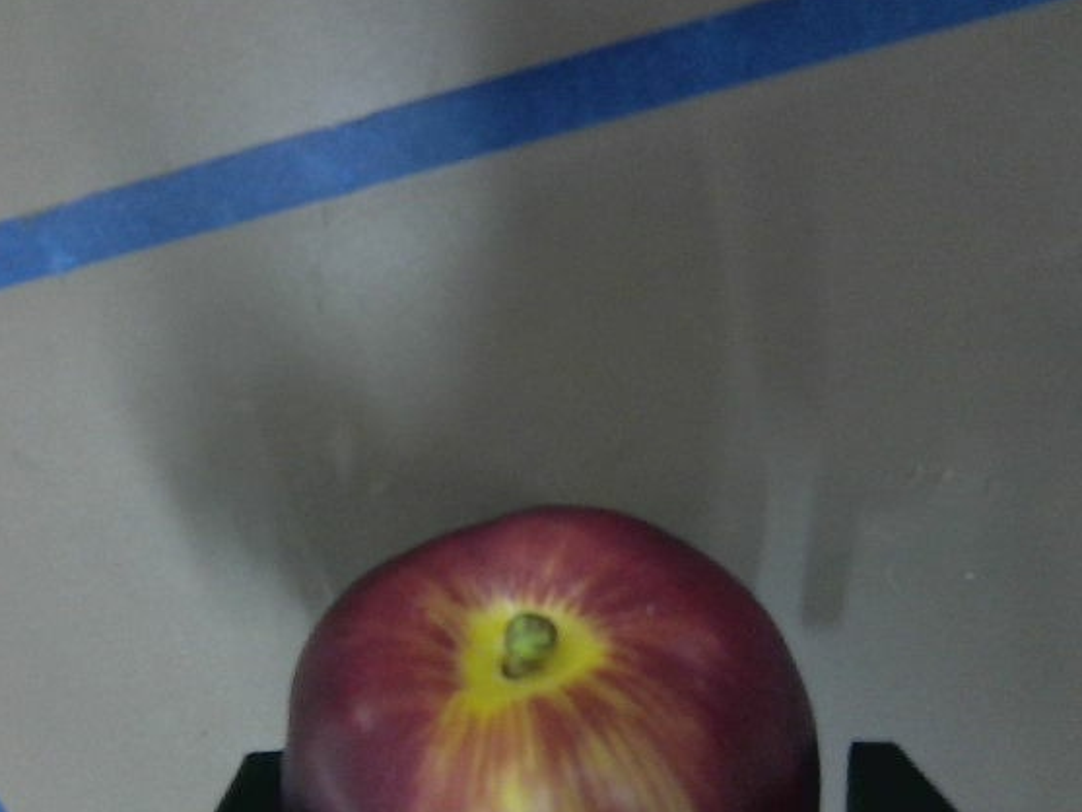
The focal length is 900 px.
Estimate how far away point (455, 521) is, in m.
0.16
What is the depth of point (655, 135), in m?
0.13
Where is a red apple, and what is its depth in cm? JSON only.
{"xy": [550, 710], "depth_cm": 11.9}
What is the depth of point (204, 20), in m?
0.12
